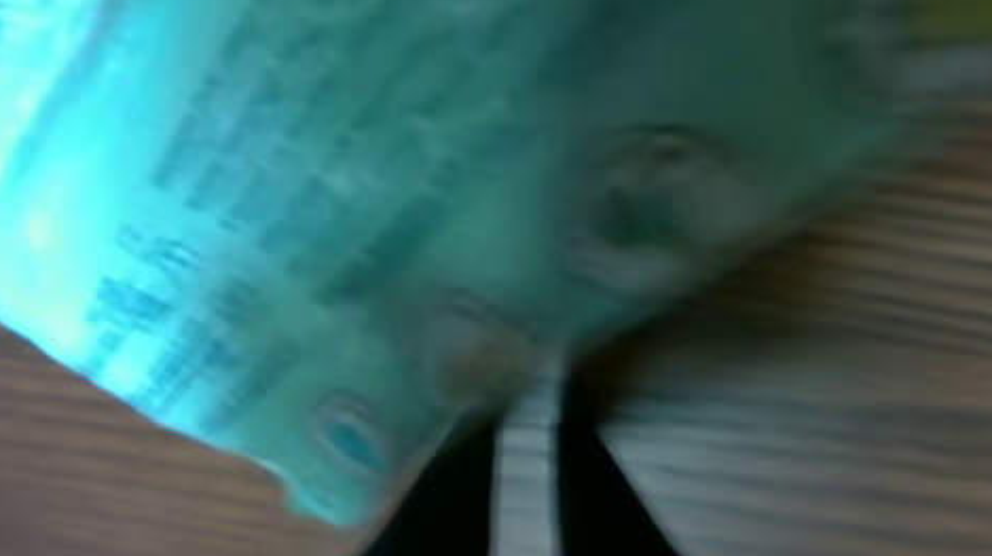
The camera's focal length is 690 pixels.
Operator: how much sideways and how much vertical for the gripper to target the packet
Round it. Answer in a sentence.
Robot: To center the packet on the tool axis, the gripper moves 2 centimeters to the left and 5 centimeters up.
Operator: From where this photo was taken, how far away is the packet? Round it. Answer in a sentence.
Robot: In this image, the depth of the packet is roughly 7 centimeters.
